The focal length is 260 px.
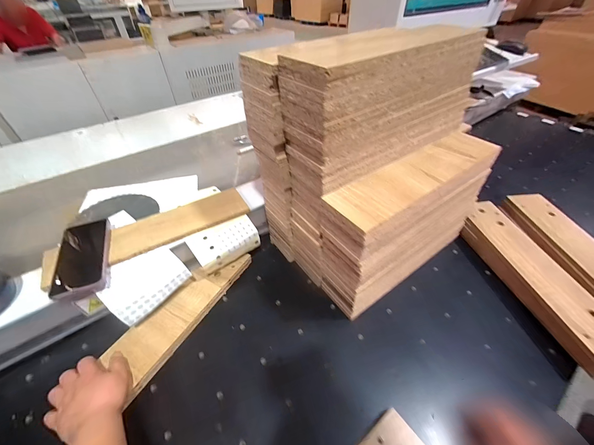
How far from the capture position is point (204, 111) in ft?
3.066

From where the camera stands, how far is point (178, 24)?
2006mm

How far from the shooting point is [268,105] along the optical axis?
1.194 ft

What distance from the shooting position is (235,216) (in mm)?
548

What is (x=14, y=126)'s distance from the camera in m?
1.443

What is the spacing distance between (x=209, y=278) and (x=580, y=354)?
2.144 feet

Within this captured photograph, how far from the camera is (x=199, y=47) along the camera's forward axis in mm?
1884

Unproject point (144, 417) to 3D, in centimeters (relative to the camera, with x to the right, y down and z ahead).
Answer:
(-23.1, 29.6, 38.7)

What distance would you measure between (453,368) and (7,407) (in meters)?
0.712

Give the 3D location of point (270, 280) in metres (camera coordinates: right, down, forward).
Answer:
(-0.059, 0.130, 0.567)

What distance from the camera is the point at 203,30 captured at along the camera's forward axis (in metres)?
2.098

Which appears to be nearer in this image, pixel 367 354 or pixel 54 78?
pixel 367 354

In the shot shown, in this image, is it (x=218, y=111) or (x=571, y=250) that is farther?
(x=218, y=111)

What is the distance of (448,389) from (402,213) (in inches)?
11.47

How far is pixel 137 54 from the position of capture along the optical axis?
5.039 ft

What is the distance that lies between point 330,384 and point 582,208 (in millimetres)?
907

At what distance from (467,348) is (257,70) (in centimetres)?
56.8

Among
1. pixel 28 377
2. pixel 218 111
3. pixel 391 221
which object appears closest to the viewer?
pixel 391 221

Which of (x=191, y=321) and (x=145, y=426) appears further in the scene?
(x=191, y=321)

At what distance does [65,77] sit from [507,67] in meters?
2.216

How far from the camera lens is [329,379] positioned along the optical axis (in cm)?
42.4

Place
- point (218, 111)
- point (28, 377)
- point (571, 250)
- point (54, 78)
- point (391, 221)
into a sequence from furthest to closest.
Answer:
point (54, 78)
point (218, 111)
point (571, 250)
point (28, 377)
point (391, 221)

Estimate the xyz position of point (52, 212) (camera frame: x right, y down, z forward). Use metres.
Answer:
(-0.544, -0.023, 0.569)
